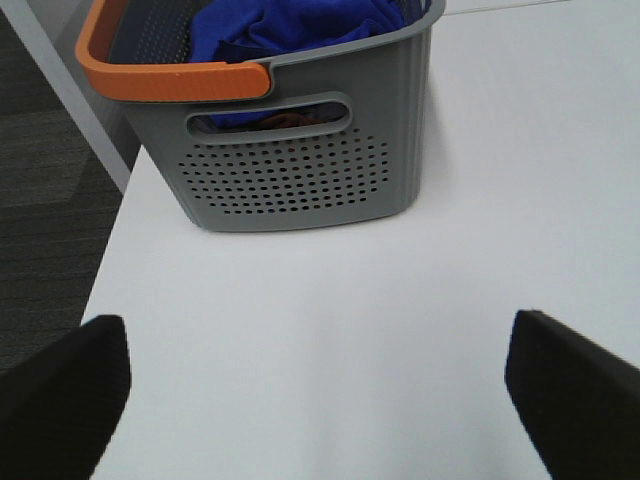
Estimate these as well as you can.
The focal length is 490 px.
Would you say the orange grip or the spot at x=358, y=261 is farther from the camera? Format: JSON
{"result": "spot at x=358, y=261"}
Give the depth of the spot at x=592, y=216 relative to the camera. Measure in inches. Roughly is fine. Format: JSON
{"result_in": 17}
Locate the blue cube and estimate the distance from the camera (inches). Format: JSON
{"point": null, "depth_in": null}
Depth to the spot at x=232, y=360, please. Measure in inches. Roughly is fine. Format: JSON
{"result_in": 16}
